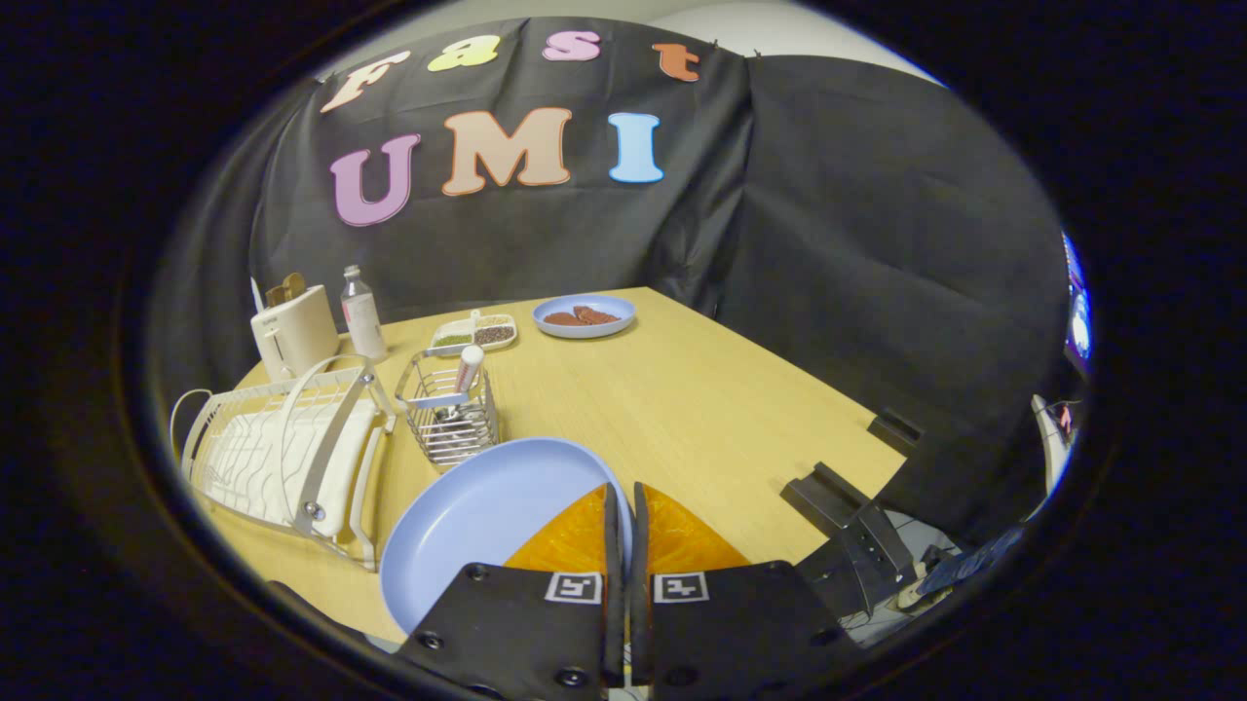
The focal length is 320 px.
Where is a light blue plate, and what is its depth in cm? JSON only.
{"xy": [599, 303], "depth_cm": 63.7}
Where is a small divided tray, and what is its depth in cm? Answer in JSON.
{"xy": [491, 324], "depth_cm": 55.8}
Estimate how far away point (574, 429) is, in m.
0.340
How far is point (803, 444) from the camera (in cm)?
31.3
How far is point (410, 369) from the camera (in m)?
0.256
